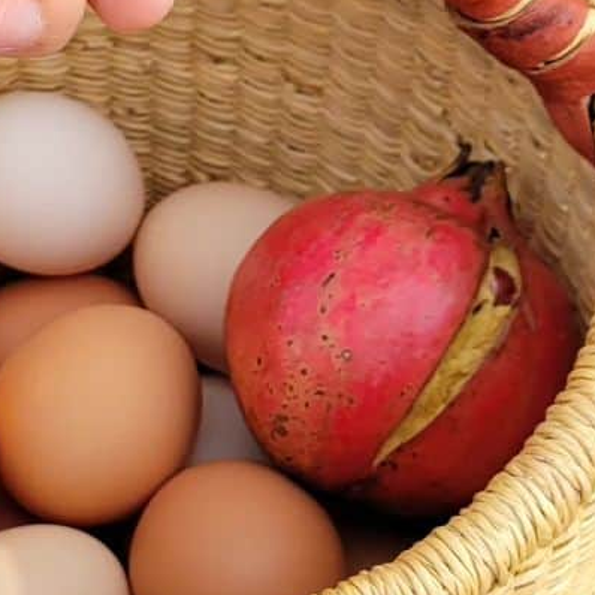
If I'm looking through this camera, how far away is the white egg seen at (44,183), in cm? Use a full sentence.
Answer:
The white egg seen at (44,183) lies at roughly 63.2 centimeters from the camera.
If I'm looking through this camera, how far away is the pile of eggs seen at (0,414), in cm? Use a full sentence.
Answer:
The pile of eggs seen at (0,414) lies at roughly 58.7 centimeters from the camera.
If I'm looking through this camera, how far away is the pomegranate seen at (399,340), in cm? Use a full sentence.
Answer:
The pomegranate seen at (399,340) lies at roughly 55.6 centimeters from the camera.
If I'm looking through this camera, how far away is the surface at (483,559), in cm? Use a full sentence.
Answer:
The surface at (483,559) lies at roughly 48.3 centimeters from the camera.
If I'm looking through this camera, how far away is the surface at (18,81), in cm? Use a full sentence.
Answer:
The surface at (18,81) lies at roughly 66.9 centimeters from the camera.
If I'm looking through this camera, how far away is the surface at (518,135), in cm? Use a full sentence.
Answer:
The surface at (518,135) lies at roughly 60.9 centimeters from the camera.
